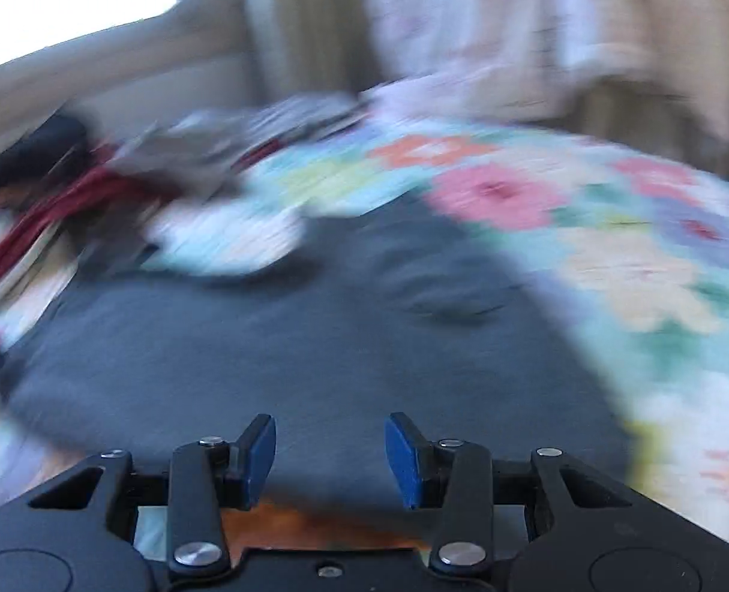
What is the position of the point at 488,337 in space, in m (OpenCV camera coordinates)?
(0.081, 0.026, 0.284)

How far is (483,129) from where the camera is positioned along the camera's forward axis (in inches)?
27.69

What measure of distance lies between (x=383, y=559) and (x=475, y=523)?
0.056 ft

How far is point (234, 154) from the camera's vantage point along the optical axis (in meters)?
0.648

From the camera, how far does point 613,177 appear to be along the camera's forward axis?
51.6 centimetres

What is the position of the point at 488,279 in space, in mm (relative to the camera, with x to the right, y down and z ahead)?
(94, -13, 331)

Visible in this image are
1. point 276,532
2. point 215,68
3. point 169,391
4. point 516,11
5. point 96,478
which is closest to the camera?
point 96,478

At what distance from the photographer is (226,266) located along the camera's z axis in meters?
0.406

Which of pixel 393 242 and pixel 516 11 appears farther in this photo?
pixel 516 11

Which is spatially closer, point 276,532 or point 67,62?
point 276,532

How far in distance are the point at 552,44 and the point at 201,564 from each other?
88.9 centimetres

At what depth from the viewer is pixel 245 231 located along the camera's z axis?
46.6 centimetres

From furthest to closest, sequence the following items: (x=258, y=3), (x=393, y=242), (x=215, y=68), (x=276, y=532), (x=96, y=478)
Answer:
(x=215, y=68) → (x=258, y=3) → (x=393, y=242) → (x=276, y=532) → (x=96, y=478)

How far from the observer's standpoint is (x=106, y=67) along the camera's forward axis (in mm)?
975

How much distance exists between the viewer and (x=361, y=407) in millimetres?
239

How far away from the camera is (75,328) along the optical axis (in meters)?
0.329

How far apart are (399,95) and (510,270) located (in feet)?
1.963

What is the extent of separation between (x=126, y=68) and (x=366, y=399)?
1251 millimetres

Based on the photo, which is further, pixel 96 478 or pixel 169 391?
pixel 169 391

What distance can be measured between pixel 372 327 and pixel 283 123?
57.2cm

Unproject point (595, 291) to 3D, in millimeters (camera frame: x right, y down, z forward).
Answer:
(185, -6, 324)

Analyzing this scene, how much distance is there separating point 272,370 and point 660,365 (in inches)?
10.25

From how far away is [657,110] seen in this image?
71.1 cm
